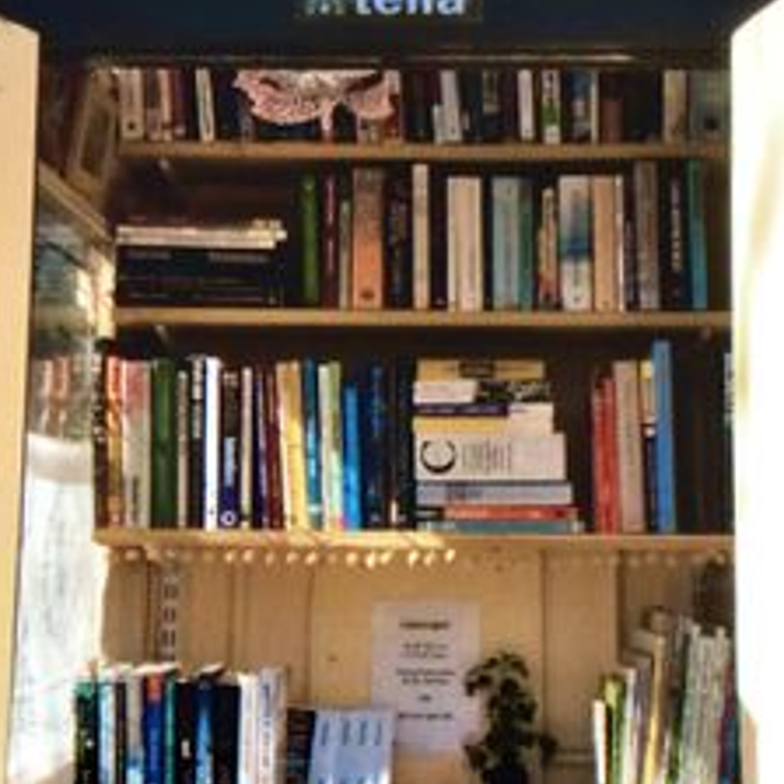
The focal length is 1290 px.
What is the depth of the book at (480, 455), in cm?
254.5
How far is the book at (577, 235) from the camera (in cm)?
254.7
